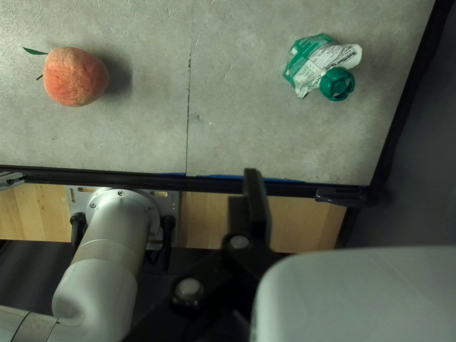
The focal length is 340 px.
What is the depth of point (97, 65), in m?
0.42
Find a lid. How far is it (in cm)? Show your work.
Pixel: (337, 83)
Edge pixels: (325, 73), (348, 94)
Apparent size = √((348 - 325)² + (94 - 73)²) = 31 px
Real size ≈ 3.2 cm
Depth = focal length × real size / apparent size = 340 × 3.2 / 31 = 35.1 cm
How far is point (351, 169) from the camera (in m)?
0.55
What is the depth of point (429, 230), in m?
0.45
